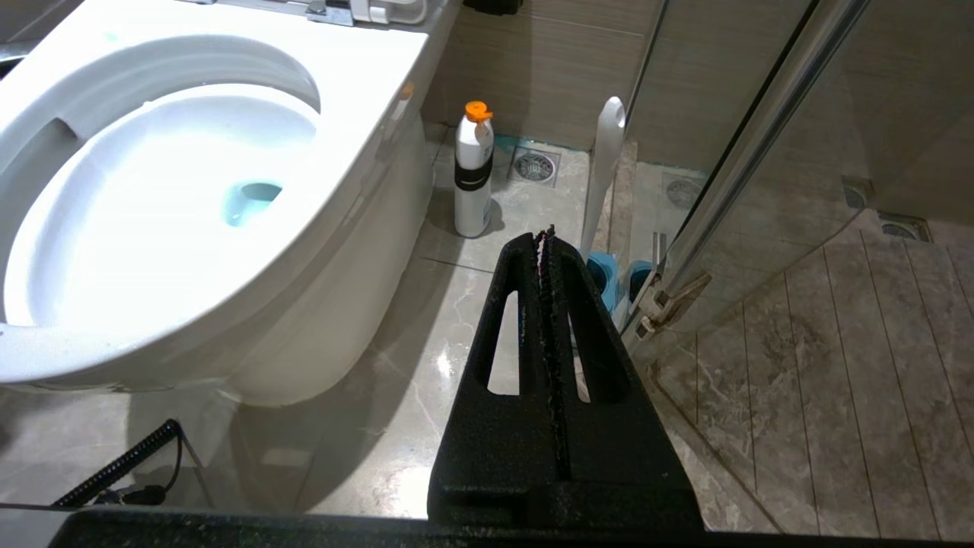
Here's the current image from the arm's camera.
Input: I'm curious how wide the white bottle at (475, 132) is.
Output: I'd estimate 5.8 centimeters.
